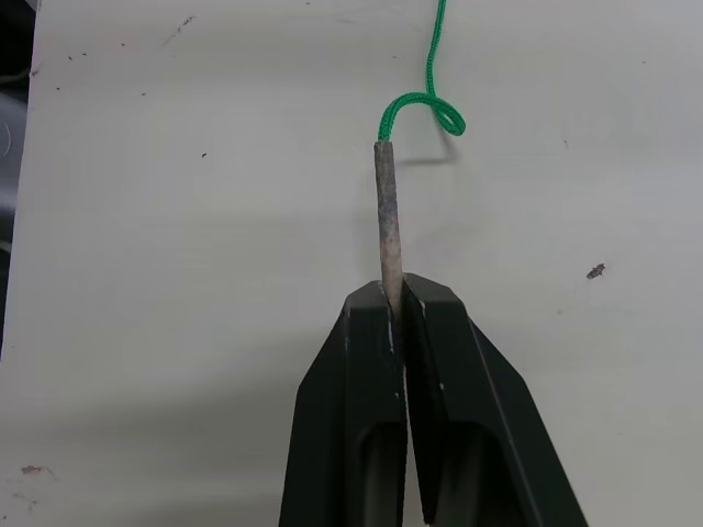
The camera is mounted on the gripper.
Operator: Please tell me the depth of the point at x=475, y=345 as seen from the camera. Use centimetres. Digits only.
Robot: 7.0
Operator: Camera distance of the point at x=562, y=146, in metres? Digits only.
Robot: 0.148
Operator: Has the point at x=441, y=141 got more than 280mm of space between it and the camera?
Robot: nope
